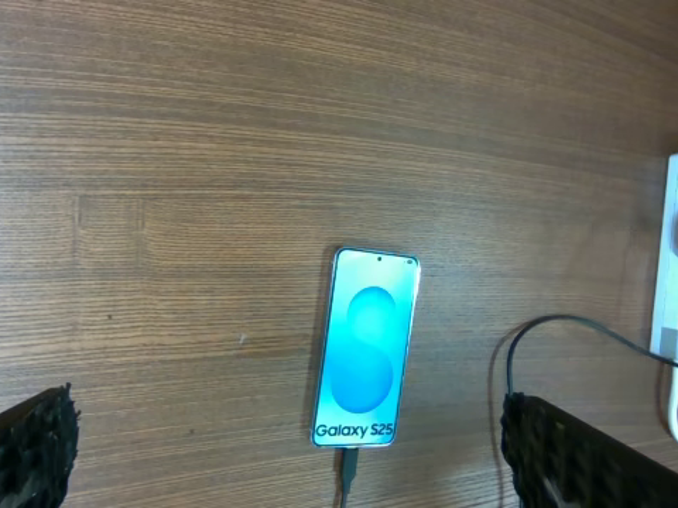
**Question:** Is pixel 613,288 in front of pixel 304,24, as seen from the camera? Yes or no?
**Answer:** no

**Question:** Check if pixel 424,150 is closer to camera than pixel 65,284. Yes or no?
**Answer:** no

**Question:** How far does the camera sit from the phone at 367,347? [metres]
**Answer:** In camera coordinates, the phone at 367,347 has a depth of 0.340 metres.

